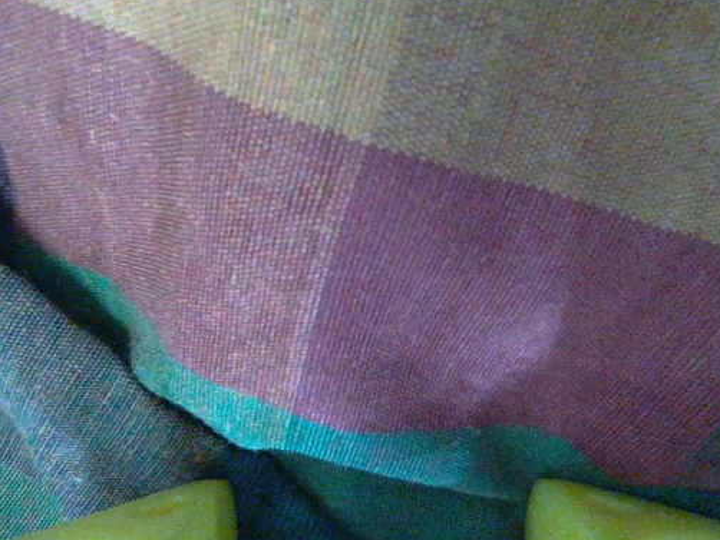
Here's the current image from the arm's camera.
Guess how far pixel (304, 371) is from the lens. No need to be exact. Write numbers in words.
Three inches.
What depth would a depth sensor at the camera report for pixel (347, 231)? No need to be exact. Write numbers in words.
Three inches.
What's the camera depth reading for pixel (601, 217)? No need to be exact. Write numbers in words.
Three inches.
How far back from the lens is pixel (485, 178)? No need to be exact. Write numbers in words.
Three inches.
Does pixel (624, 185) sit beyond the 1 inch mark from the camera? True or false?
True.
